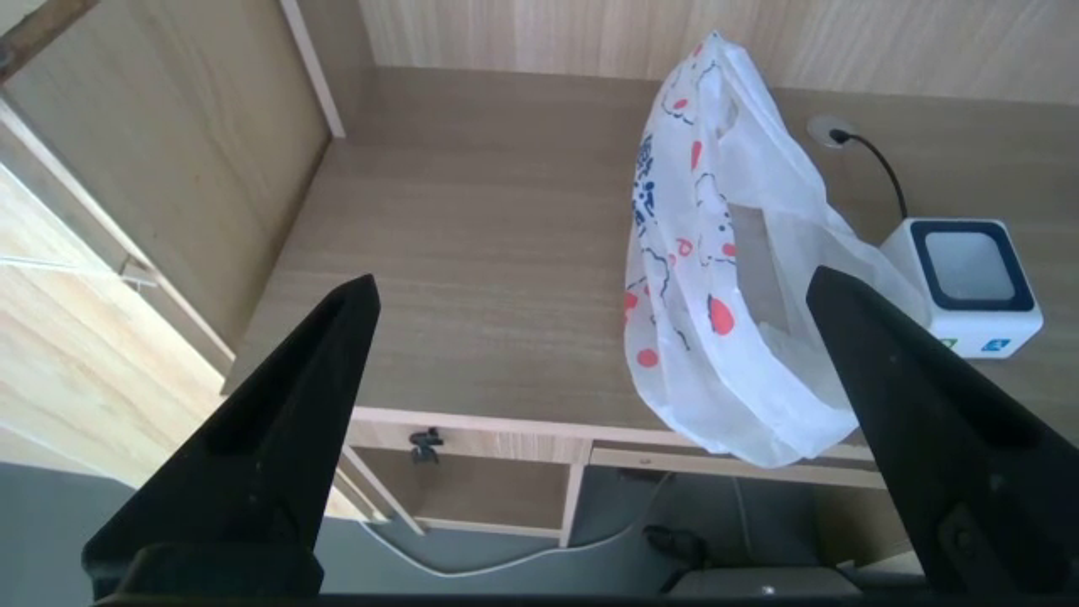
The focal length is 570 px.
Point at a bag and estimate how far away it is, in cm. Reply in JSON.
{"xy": [747, 336], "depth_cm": 36.0}
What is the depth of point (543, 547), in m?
1.026
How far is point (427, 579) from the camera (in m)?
1.002
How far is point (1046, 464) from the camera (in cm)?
7.4
